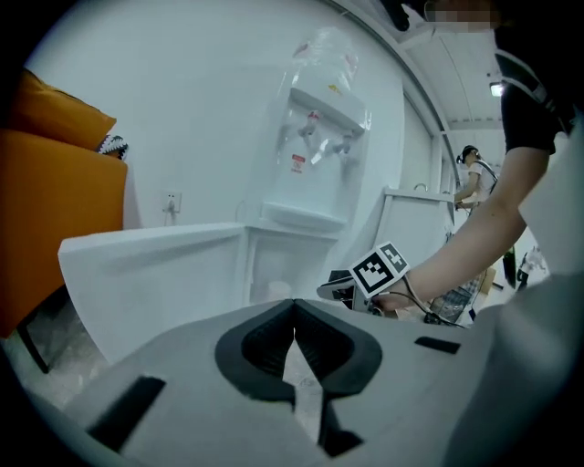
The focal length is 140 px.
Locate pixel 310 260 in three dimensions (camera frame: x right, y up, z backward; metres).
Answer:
(0.059, -0.087, -0.431)

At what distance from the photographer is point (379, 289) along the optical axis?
0.633 ft

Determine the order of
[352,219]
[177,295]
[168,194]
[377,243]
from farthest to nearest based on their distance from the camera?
[377,243] > [168,194] > [352,219] > [177,295]

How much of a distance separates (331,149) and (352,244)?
76.9 cm

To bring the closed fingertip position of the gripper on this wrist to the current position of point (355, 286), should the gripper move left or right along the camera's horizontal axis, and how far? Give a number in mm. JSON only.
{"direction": "right", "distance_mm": 105}

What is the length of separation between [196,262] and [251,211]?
143 millimetres

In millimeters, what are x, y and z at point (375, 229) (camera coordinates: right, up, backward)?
(679, 30, -1025)

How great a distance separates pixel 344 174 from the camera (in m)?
0.37

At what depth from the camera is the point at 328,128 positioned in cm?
31.4

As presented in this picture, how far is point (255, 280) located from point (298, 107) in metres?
0.48

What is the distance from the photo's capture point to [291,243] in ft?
1.26

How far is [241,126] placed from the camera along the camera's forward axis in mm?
509

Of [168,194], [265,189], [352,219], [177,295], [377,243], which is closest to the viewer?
[177,295]

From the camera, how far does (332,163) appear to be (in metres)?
0.35

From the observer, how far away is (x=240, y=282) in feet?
1.07

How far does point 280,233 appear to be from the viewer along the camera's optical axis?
34.9 cm

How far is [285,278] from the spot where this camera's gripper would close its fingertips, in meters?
0.34

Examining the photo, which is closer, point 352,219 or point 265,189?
point 265,189

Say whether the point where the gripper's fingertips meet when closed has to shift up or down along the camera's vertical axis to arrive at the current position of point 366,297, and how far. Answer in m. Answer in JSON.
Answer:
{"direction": "down", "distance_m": 0.056}

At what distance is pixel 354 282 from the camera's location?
0.24 meters

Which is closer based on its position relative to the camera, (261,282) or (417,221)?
(261,282)

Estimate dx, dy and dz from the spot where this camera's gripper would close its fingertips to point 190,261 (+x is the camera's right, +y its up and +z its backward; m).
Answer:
(-0.166, 0.009, -0.073)

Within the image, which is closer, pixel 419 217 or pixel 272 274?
pixel 272 274

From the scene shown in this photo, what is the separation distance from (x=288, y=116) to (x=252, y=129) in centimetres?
36.9

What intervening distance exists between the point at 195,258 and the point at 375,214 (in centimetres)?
114.7

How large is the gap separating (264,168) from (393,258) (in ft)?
0.99

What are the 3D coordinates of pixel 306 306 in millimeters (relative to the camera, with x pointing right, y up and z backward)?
(10, -53, -92)
